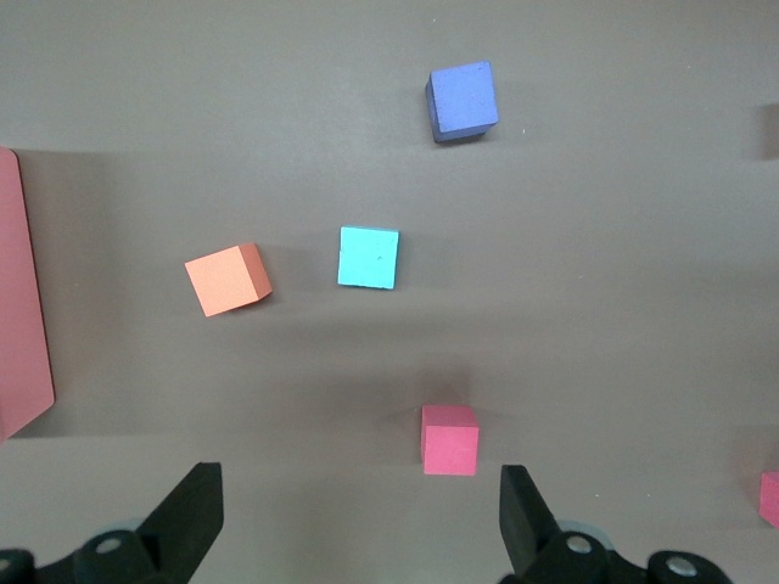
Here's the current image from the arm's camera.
Is there more horizontal room between the orange block at (228,279) and the left edge of the photo than between it and the right edge?
=> no
If the photo is rotated 90 degrees clockwise, which ends up farther left: the pink block at (450,426) or the sky-blue block at (460,91)?
=> the pink block
A cursor meant for the pink block at (450,426) was placed on the orange block at (228,279) by mistake. Which direction, as seen in this photo, corrects it: right or left?
=> right
